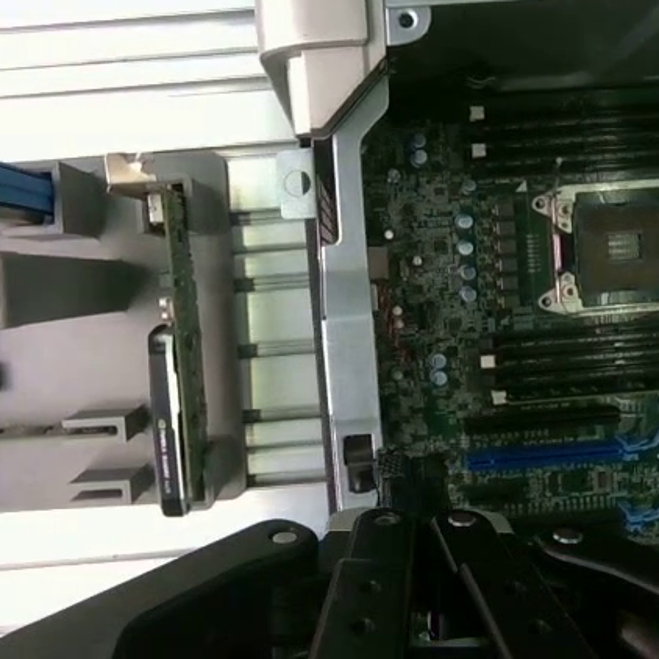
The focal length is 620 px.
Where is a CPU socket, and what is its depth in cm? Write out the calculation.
Pixel: (619, 233)
Edge pixels: (613, 184), (620, 310)
Size in pixels = √((620 - 613)² + (310 - 184)²) = 126 px
Real size ≈ 7.3 cm
Distance from the camera = focal length · real size / size in pixels = 620 · 7.3 / 126 = 35.9 cm
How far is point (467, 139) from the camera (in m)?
0.35
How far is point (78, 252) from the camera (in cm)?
36.2
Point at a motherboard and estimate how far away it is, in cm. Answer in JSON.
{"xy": [619, 284], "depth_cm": 35.2}
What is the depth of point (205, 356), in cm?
36.2
